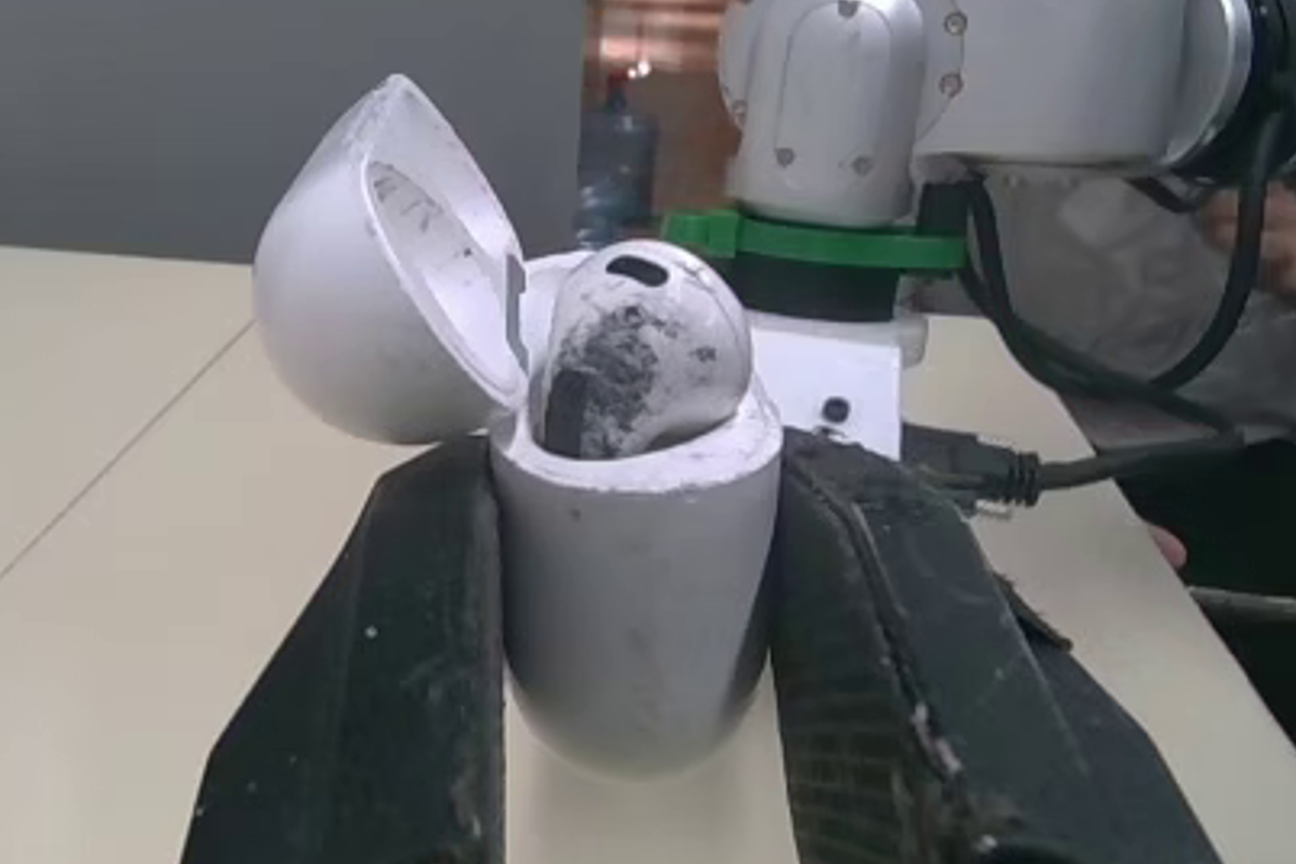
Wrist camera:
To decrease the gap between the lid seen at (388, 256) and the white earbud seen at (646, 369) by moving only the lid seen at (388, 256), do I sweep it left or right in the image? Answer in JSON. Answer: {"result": "right"}
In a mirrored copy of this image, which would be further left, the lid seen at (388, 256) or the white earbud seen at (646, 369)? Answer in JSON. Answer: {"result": "the white earbud"}
